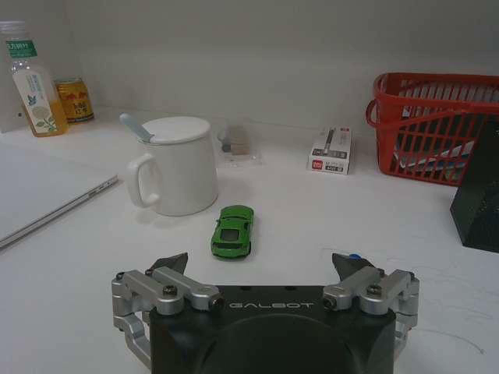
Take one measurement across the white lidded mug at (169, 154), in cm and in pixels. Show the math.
True span ≈ 11.8 cm
Endpoints: (166, 118), (175, 216)
Span in pixels = sqrt((175 - 166)^2 + (216 - 118)^2) = 98 px
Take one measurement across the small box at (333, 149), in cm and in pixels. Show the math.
True span ≈ 5.7 cm
Endpoints: (312, 147), (350, 152)
Span in pixels = sqrt((350 - 312)^2 + (152 - 147)^2) = 38 px
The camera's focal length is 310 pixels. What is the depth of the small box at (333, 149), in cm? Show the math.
Distance from the camera = focal length * true span / span in pixels = 310 * 5.7 / 38 = 46.5 cm
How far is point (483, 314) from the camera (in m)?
0.238
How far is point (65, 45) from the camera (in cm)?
72.5
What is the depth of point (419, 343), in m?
0.219
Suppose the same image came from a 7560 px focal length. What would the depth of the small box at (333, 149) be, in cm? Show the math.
Distance from the camera = focal length * true span / span in pixels = 7560 * 5.7 / 38 = 1134.0 cm
